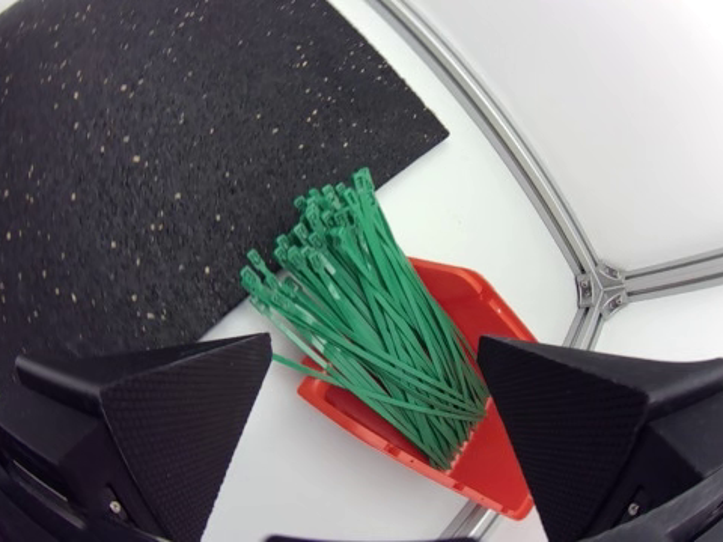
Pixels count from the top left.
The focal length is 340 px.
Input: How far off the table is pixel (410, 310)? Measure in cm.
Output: Roughly 7.5 cm.
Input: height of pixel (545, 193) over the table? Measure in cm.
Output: Roughly 2.9 cm.
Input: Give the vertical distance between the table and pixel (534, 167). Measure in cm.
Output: Roughly 3.5 cm.
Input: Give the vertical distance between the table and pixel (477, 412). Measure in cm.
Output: Roughly 3.2 cm.
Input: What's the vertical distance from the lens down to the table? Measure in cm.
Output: Roughly 30.8 cm.
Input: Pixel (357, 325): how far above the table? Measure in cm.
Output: Roughly 7.8 cm.
